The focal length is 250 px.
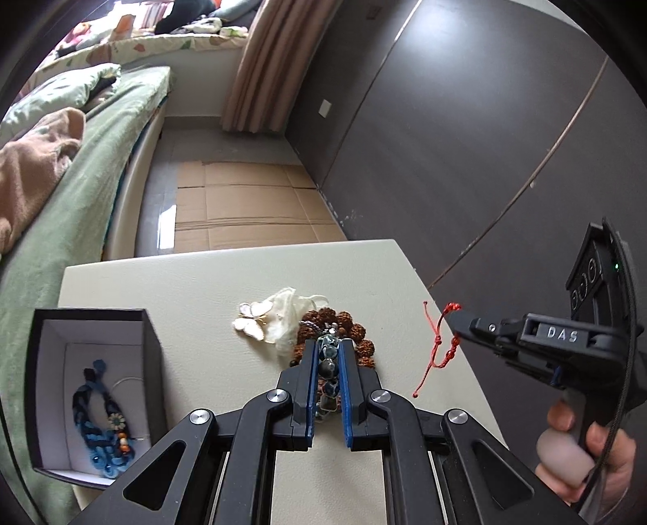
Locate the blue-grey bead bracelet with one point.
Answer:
(329, 368)

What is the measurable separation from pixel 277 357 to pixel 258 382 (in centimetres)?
2.9

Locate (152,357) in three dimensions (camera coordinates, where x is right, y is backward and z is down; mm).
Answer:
(-115, -131, 61)

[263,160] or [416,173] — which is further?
[263,160]

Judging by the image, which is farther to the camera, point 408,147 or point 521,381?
point 408,147

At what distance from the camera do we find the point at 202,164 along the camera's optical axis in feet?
3.531

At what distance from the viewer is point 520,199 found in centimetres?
44.7

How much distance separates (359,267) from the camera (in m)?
0.306

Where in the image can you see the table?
(202,284)

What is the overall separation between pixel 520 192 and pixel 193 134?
5.261 ft

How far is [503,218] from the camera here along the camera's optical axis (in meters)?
0.494

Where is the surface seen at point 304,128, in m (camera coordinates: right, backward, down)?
(-0.113, -1.330, -0.795)

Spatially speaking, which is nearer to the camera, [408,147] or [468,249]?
[468,249]

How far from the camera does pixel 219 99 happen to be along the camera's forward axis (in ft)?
3.986

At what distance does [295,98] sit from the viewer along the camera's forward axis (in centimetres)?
136.0

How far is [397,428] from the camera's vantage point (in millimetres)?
58

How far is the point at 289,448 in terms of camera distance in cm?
6.2

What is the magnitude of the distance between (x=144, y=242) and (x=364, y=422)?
0.890 meters

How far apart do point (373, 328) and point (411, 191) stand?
0.619 m
